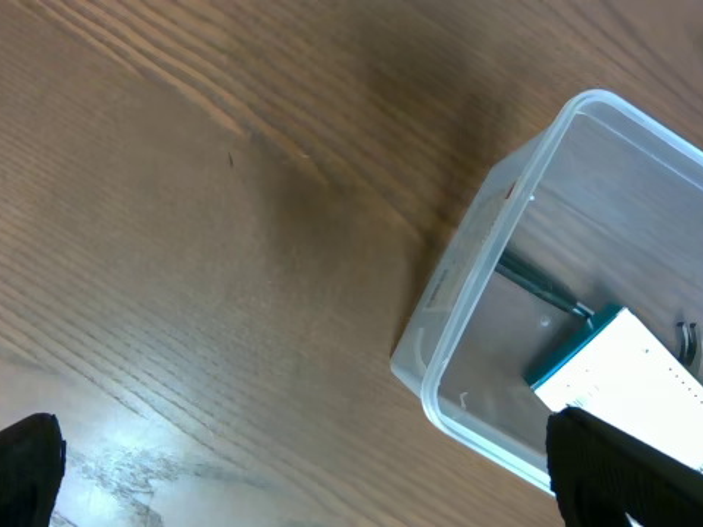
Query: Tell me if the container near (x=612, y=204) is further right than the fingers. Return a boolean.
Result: true
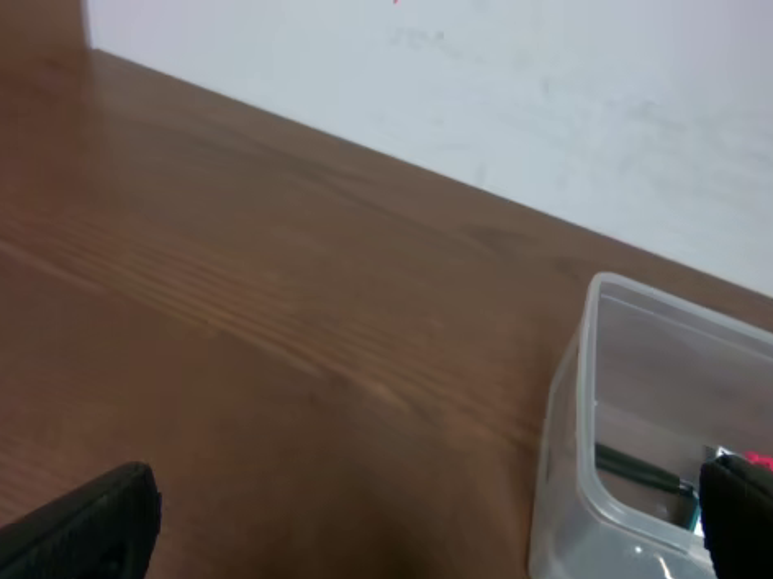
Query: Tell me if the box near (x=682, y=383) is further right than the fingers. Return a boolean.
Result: true
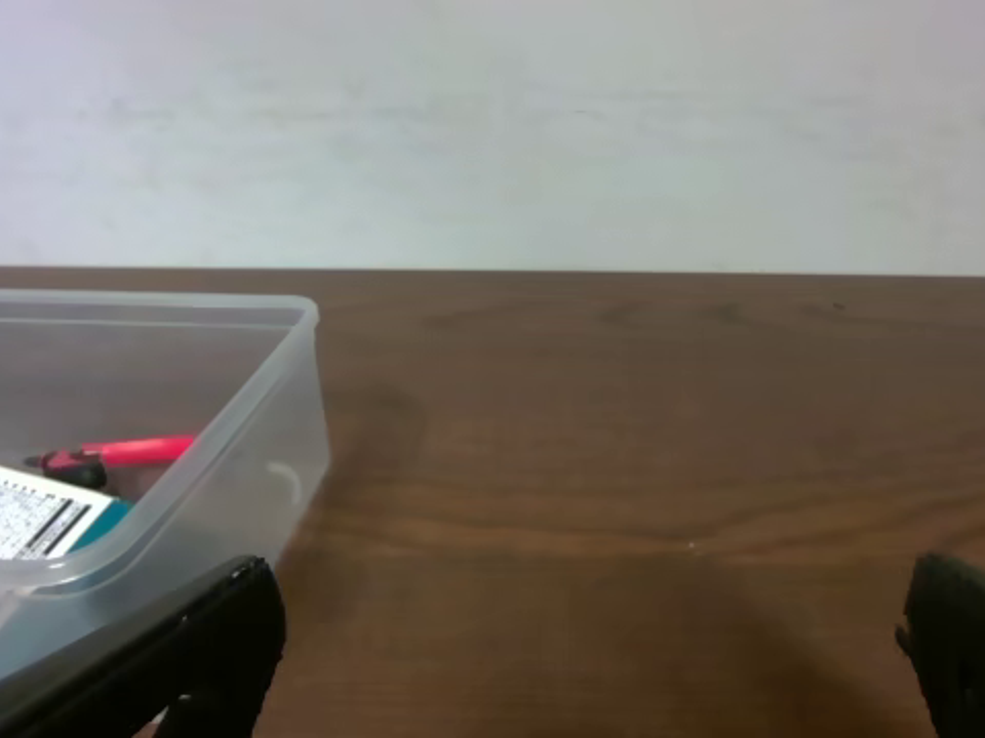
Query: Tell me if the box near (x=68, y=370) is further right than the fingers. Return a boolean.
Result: false
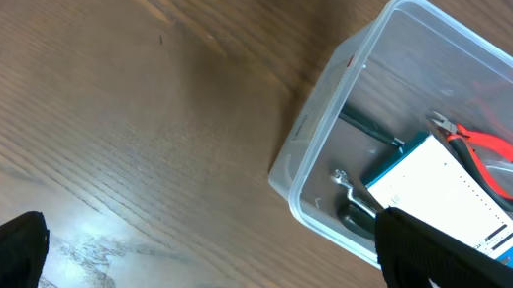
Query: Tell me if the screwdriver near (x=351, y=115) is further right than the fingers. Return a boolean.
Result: true
